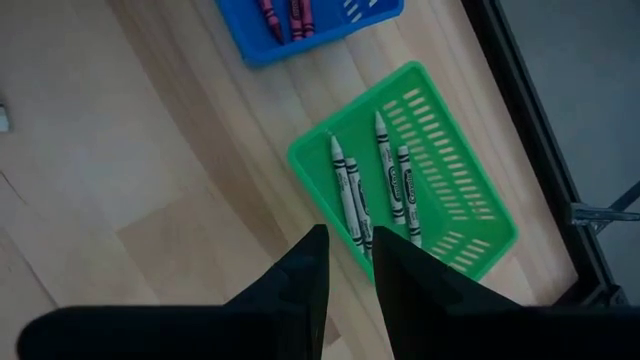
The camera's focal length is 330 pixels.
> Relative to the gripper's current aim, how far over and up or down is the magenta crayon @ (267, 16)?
It needs 2 inches left and 3 inches up.
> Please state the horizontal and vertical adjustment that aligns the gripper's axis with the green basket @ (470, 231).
Shift 4 inches right and 3 inches down.
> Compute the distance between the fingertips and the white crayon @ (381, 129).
I'd put it at 6 inches.
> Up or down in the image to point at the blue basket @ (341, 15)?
I'd say up.
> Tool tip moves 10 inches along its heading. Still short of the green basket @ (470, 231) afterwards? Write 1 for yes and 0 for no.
0
